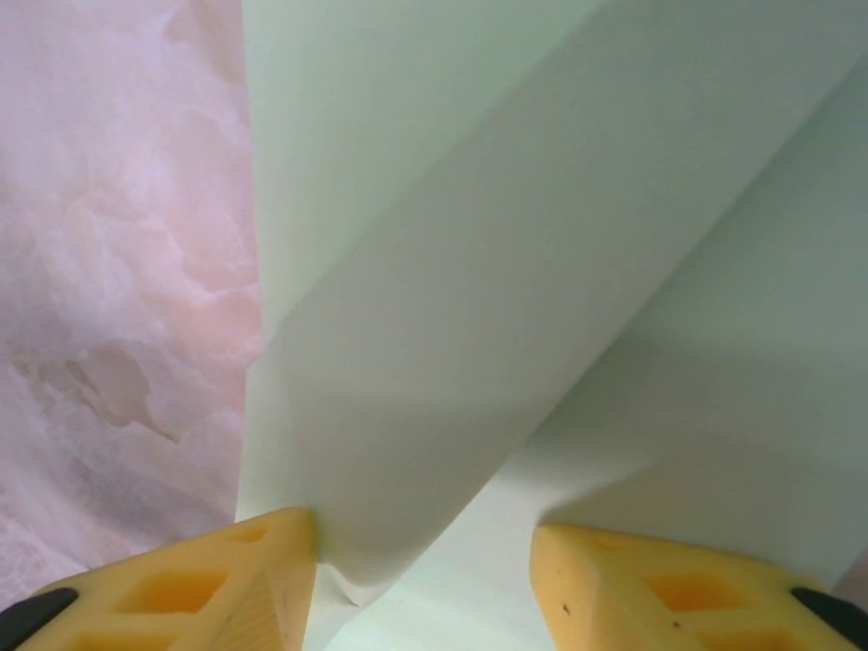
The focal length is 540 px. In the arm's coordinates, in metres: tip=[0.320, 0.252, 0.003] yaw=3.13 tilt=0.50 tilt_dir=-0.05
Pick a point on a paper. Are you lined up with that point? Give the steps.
Paper: at (505, 261)
Going straight down, the gripper lands at: (438, 532)
Gap right in the image ≈ 0.010 m
Gap up in the image ≈ 0.051 m
Image right, in the arm's axes = (cos(yaw), sin(yaw)) = (cos(3.13), sin(3.13)) = (-1.000, 0.012)
Image up, in the arm's axes = (-sin(yaw), cos(yaw)) = (-0.012, -1.000)
Move = gap right · image right + gap up · image up = 0.010 · (-1.000, 0.012) + 0.051 · (-0.012, -1.000) = (-0.011, -0.051) m
Goal = tip + move = (0.320, 0.252) + (-0.011, -0.051) = (0.309, 0.201) m
Distance to move = √((-0.011)² + (-0.051)²) = 0.052 m
Lined up (within 0.02 m)? 0.052 ≥ 0.02, so no
